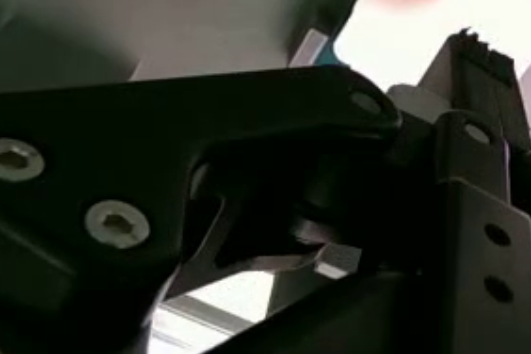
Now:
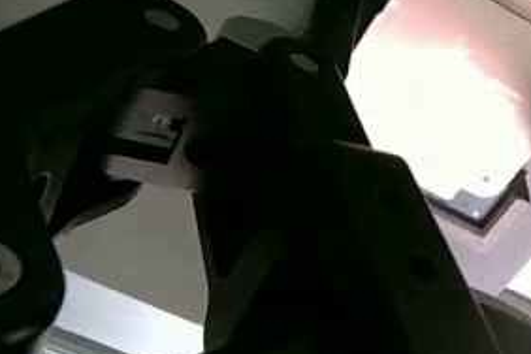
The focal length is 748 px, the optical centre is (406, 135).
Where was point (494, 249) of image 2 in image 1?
hidden
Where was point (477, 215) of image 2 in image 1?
hidden
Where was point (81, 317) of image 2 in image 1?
hidden
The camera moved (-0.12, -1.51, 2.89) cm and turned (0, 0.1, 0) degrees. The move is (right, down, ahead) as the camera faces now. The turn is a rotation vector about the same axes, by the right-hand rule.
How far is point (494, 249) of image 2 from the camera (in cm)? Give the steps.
Same point in image 1: hidden, so can't triangulate
Estimated depth ~ 18.8 cm
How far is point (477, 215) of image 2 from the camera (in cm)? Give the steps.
Same point in image 1: hidden, so can't triangulate
Estimated depth ~ 16.9 cm
